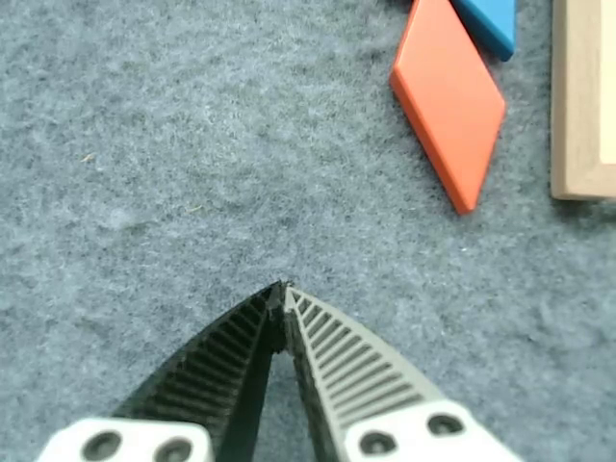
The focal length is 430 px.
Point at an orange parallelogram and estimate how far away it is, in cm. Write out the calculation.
Location: (448, 101)
Opposite edges: (410, 122), (492, 79)
Size in pixels = √((492 − 410)² + (122 − 79)²) = 93 px
Real size ≈ 2.6 cm
Distance from the camera = focal length × real size / size in pixels = 430 × 2.6 / 93 = 12.0 cm
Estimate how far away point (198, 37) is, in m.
0.144
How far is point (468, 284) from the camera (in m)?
0.130
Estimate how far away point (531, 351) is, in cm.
12.6
